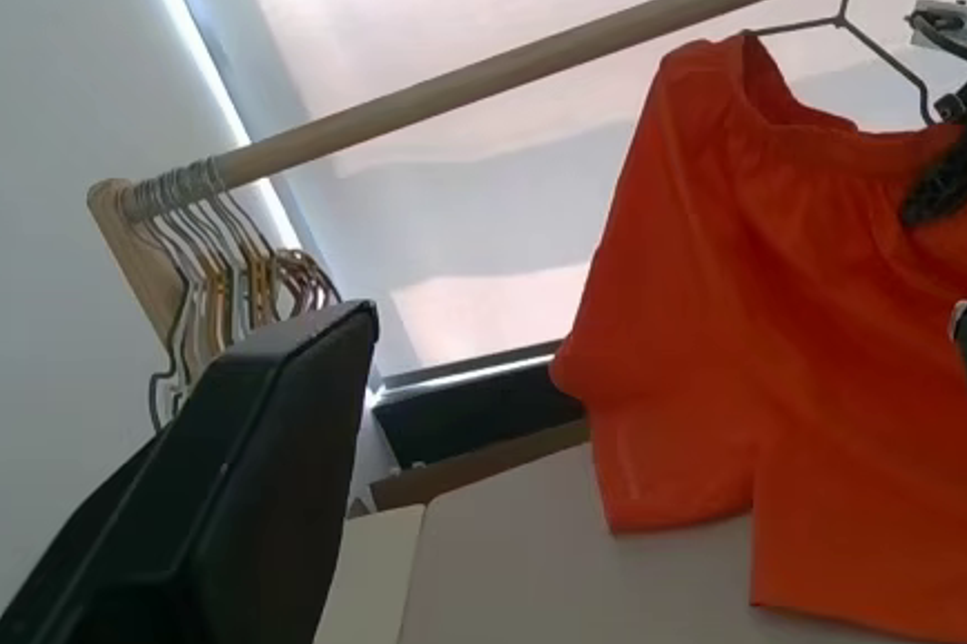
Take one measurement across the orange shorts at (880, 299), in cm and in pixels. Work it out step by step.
Real size ≈ 29.0 cm
Opposite edges: (773, 604), (941, 127)
Size in the image = √((941 − 773)² + (604 − 127)²) = 506 px
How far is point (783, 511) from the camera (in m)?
0.524
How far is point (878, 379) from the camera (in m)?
0.540
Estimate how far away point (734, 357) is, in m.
0.581
